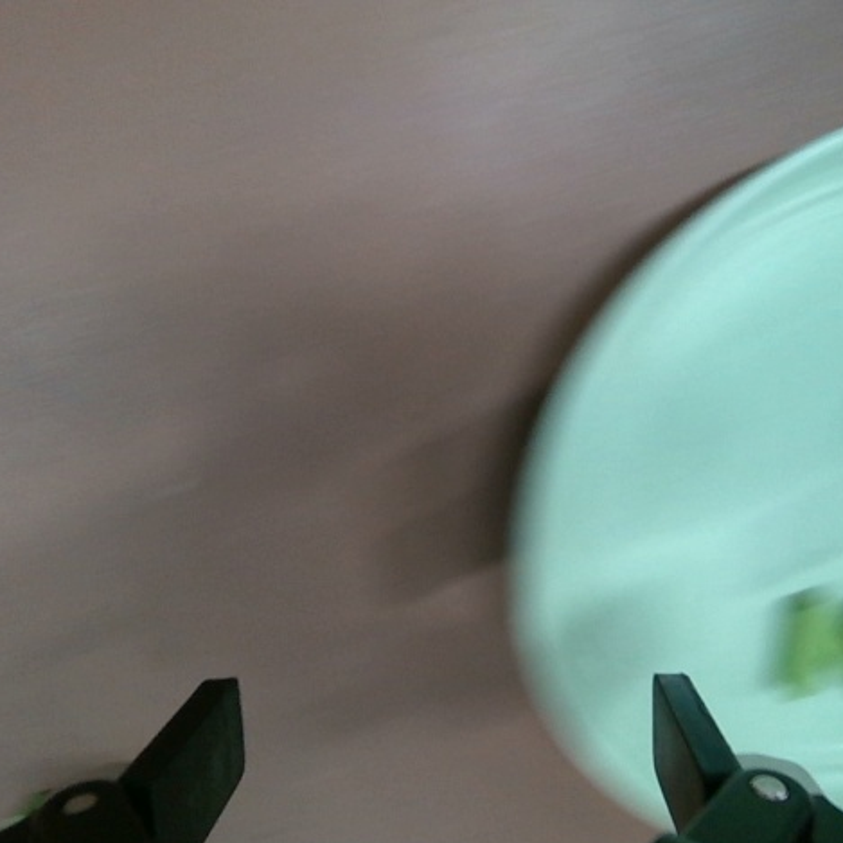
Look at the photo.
The mint green plate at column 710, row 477 lies ahead of the gripper tips, along the gripper axis, by 2.0 cm.
The sideways and vertical offset from the gripper's axis to the mint green plate is 6.7 cm to the right and 4.7 cm up.
